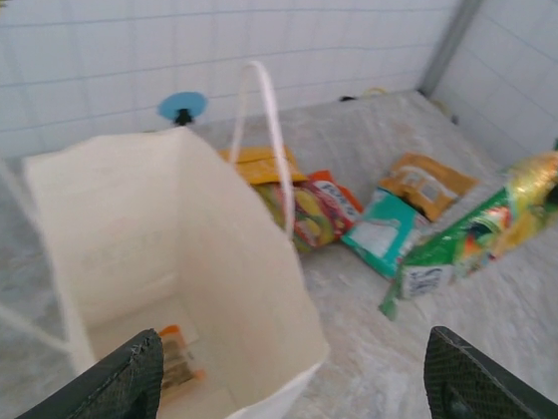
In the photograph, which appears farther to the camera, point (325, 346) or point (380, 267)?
point (380, 267)

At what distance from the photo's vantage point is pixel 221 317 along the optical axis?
40.8cm

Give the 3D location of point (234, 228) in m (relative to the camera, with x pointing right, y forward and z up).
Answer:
(-0.036, 0.320, -0.016)

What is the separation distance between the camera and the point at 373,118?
84.7 centimetres

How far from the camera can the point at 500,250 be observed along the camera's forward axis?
0.887 feet

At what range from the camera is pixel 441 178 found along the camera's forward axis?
68.6 cm

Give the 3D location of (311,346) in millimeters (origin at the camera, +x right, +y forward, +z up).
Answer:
(20, 236, -83)

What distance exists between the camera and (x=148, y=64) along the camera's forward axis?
24.46 inches

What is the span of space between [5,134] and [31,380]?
37.5 centimetres

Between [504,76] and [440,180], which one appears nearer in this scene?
[440,180]

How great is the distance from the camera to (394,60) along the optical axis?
89.0cm

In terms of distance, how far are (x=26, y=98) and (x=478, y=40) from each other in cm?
89.1

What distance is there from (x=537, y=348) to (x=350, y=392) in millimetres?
297

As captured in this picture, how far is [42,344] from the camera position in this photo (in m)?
0.435

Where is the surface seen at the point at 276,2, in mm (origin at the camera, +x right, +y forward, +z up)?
(-4, 647, 342)

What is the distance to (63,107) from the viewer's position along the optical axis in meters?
0.604

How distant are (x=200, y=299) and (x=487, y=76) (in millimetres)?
810

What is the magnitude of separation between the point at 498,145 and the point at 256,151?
0.591 m

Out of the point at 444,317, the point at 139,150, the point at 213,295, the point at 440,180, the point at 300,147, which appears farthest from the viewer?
the point at 300,147

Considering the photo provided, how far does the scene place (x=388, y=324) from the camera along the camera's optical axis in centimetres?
52.5

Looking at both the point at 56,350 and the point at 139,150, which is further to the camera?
the point at 56,350

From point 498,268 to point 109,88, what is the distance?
2.262 ft

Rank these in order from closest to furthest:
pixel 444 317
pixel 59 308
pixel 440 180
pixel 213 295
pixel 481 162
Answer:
1. pixel 213 295
2. pixel 59 308
3. pixel 444 317
4. pixel 440 180
5. pixel 481 162
